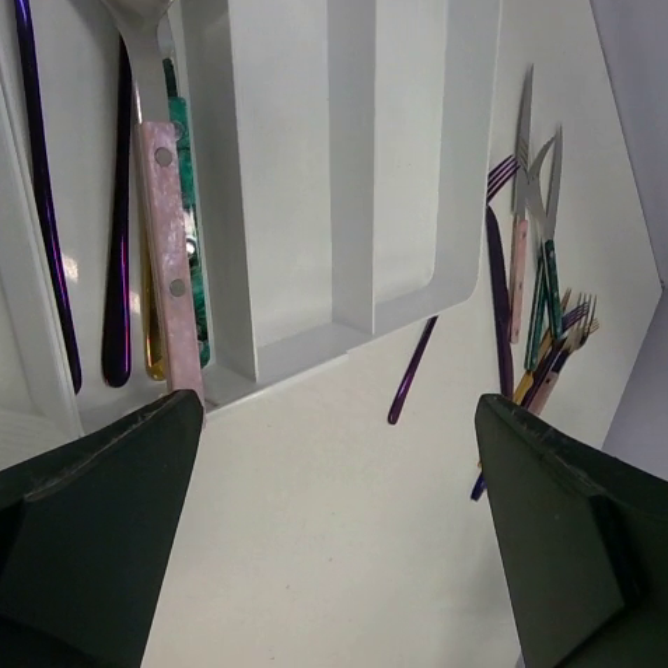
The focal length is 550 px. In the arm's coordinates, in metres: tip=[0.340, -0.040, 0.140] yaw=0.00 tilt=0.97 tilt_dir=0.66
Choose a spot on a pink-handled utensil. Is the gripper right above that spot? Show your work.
Pink-handled utensil: pixel (164, 249)
Going straight down, the gripper lands at: (173, 334)
Error right in the picture ~ 0.001 m
Error up in the picture ~ 0.031 m
Picture right, in the arm's axes = (cos(yaw), sin(yaw)) = (cos(0.00), sin(0.00)) = (1.000, 0.000)
Picture up, in the arm's axes = (-sin(yaw), cos(yaw)) = (0.000, 1.000)
Move = error right * picture right + error up * picture up = 0.001 * (1.000, 0.000) + 0.031 * (0.000, 1.000) = (0.001, 0.031) m
Goal = tip + move = (0.340, -0.040) + (0.001, 0.031) = (0.341, -0.009) m
Distance to move = sqrt(0.001**2 + 0.031**2) = 0.031 m
Lined up (within 0.02 m)? 0.031 >= 0.02, so no
